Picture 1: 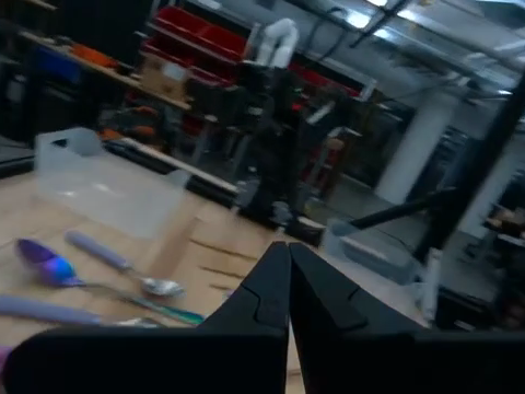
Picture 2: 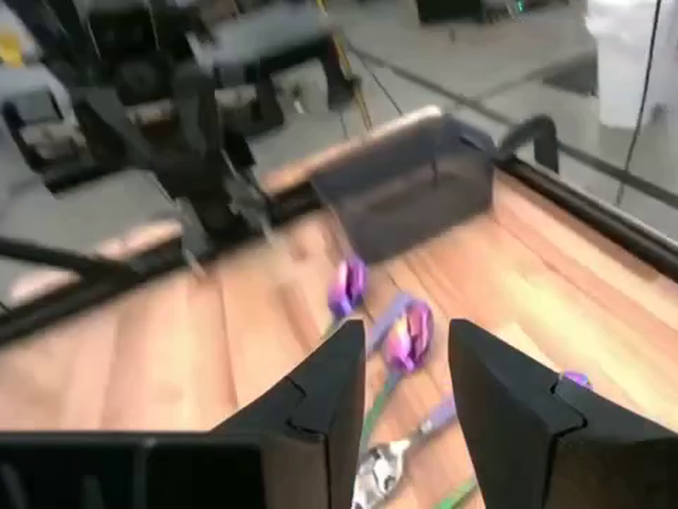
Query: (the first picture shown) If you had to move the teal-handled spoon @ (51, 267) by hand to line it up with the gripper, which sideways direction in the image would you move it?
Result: Right.
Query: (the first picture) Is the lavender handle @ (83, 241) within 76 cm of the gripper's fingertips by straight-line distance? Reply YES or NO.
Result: YES.
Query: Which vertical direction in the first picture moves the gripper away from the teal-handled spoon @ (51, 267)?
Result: Up.
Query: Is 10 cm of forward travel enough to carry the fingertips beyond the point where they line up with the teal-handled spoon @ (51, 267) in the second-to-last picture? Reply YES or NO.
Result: NO.
